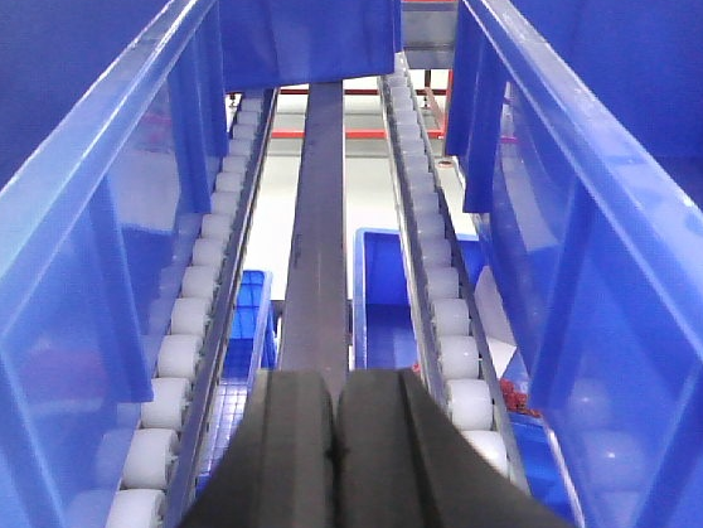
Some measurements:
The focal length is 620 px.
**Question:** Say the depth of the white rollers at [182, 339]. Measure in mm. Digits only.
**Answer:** 388

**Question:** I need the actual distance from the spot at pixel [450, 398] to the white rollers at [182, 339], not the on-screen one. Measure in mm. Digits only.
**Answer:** 167

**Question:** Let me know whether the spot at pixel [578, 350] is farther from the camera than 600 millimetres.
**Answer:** No.

